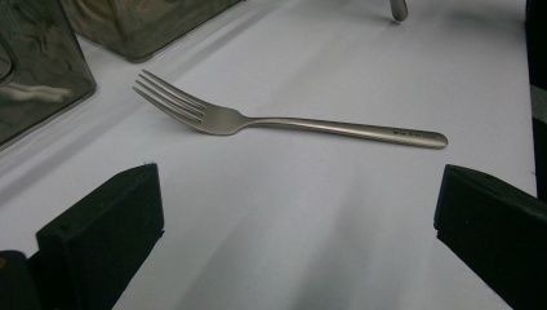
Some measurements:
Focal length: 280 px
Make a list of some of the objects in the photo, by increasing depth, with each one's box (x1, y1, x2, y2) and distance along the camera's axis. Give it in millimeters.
- transparent gray plastic container: [0, 0, 95, 150], 146 mm
- silver metal fork: [133, 70, 448, 149], 172 mm
- transparent gray plastic container: [61, 0, 241, 62], 184 mm
- metal utensil handle: [248, 118, 448, 149], 184 mm

